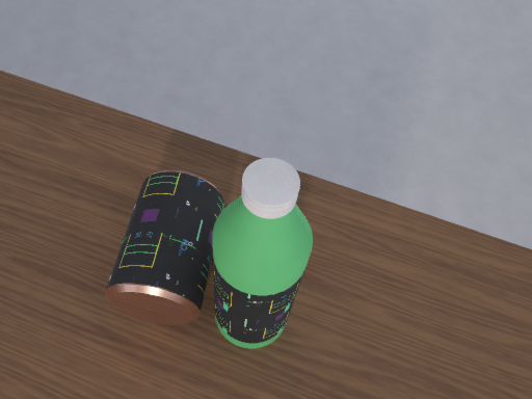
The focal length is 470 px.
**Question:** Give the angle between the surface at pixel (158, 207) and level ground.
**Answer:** 15°.

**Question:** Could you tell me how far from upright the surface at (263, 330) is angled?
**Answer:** 0°.

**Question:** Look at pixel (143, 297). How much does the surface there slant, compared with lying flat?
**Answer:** 89°.

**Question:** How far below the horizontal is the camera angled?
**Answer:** 57°.

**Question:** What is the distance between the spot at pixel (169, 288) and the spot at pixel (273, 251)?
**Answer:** 11.0 centimeters.

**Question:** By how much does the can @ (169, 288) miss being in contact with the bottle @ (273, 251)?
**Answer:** 0.8 centimeters.

